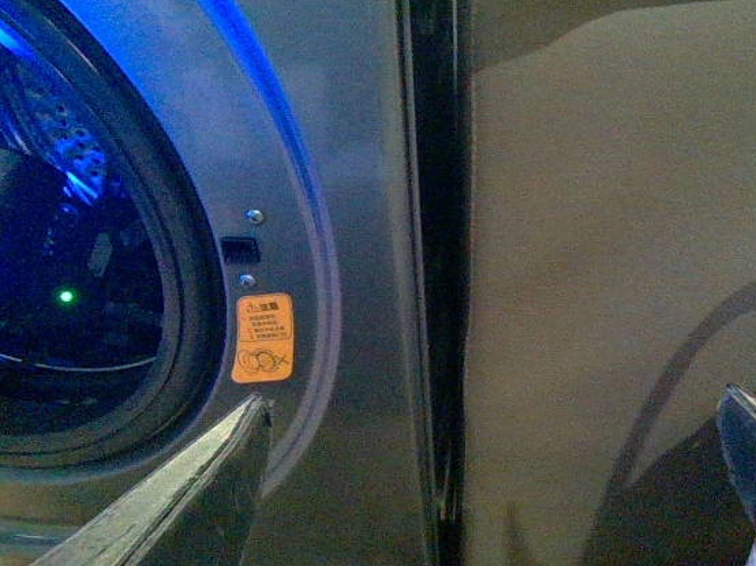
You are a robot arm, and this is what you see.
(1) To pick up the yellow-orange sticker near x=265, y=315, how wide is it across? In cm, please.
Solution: 3.2 cm
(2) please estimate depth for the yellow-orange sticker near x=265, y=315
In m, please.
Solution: 0.296 m
